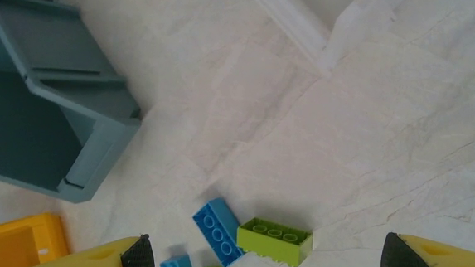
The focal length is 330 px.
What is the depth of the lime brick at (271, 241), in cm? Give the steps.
Physical span ≈ 6.9 cm
Edge pixels: (237, 232), (310, 252)
Span in pixels = √((310 - 237)² + (252 - 232)²) = 76 px
Distance = focal length · physical span / span in pixels = 330 · 6.9 / 76 = 30.0 cm
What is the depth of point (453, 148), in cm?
23.7
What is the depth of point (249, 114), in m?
0.325
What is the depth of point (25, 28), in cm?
36.0
